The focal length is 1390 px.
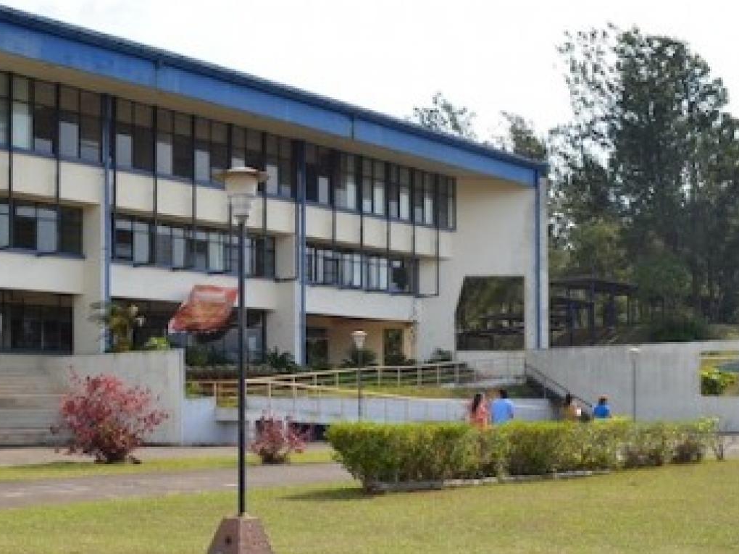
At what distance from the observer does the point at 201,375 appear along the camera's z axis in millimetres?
43593

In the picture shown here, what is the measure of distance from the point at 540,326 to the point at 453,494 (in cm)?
4274

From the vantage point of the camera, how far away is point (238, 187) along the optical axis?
13.2 m

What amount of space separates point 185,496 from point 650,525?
6.99m

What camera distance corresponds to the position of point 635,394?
49.0m

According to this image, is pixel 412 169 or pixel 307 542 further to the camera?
pixel 412 169

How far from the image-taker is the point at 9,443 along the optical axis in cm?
3691

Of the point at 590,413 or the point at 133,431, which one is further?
the point at 590,413

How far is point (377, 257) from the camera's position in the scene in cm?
5844

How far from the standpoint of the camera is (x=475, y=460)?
21.2 meters

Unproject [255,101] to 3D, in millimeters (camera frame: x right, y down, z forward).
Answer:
(-3934, -6072, 47952)

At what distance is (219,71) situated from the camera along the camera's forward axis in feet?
151

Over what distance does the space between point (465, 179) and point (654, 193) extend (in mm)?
13687

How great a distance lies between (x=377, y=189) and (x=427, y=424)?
3755 centimetres

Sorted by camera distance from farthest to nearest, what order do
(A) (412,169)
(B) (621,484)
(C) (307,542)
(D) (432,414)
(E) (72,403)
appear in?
1. (A) (412,169)
2. (D) (432,414)
3. (E) (72,403)
4. (B) (621,484)
5. (C) (307,542)

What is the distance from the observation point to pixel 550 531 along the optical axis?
14866 millimetres

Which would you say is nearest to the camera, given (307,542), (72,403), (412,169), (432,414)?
(307,542)

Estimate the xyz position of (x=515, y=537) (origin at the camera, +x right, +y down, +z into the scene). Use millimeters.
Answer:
(1487, 2663, 14335)

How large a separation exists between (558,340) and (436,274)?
1578 centimetres

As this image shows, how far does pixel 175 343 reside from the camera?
49.6 m

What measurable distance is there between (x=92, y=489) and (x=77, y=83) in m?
24.9

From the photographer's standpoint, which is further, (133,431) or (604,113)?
(604,113)

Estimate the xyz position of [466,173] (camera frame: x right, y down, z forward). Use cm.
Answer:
(418, -446, 6034)
